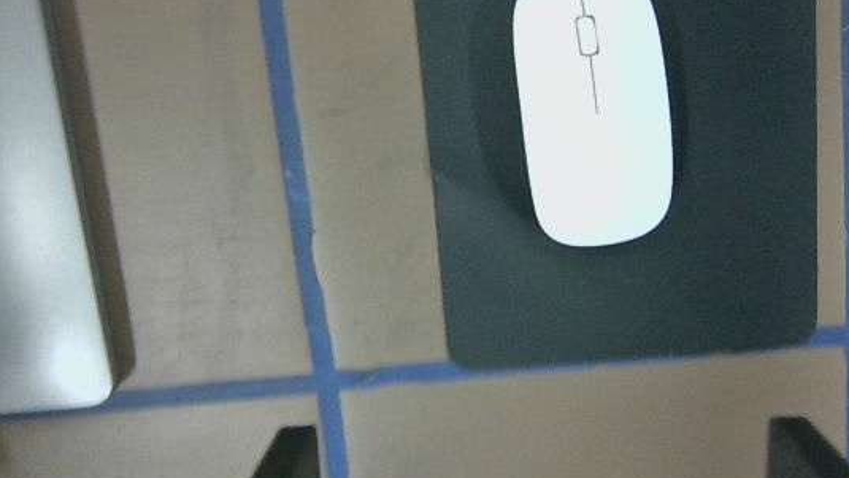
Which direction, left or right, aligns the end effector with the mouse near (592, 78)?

right

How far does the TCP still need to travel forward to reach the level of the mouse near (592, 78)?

~13.2 cm

